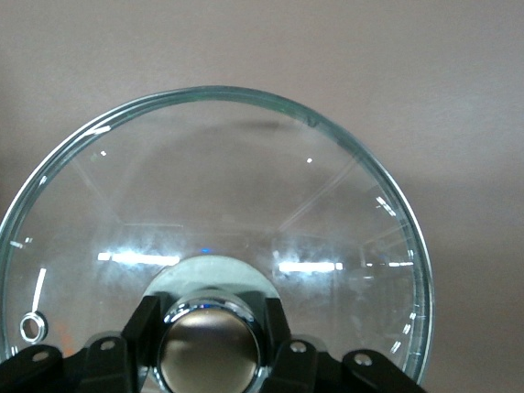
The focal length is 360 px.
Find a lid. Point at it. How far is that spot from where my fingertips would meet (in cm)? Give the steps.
Where the fingertips would meet: pixel (211, 328), depth ≈ 16.4 cm
Lid: pixel (240, 177), depth ≈ 28.3 cm
Ahead = object depth - fingertip depth = 28.3 - 16.4 = 11.9 cm
Right of the fingertips ≈ 1.6 cm
Down from the fingertips ≈ -7.6 cm
Total distance = √(ahead² + right² + down²) = √(11.9² + 1.6² + (-7.6)²) = 14.2 cm
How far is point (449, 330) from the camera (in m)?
0.30
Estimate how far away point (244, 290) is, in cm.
15.6
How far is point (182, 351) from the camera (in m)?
0.13
